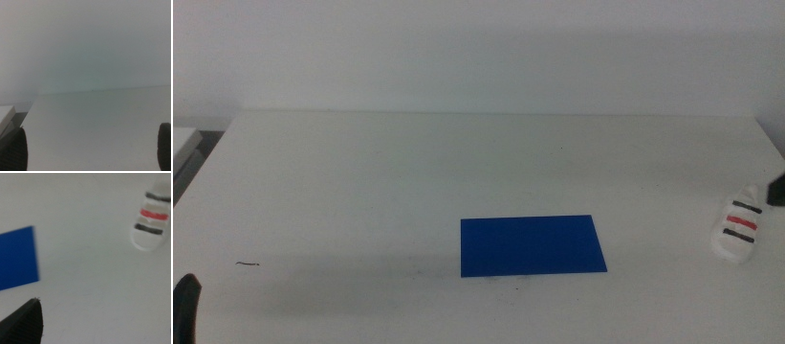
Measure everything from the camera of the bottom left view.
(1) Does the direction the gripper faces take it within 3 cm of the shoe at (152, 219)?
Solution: no
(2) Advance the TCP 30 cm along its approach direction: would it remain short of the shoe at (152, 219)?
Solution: no
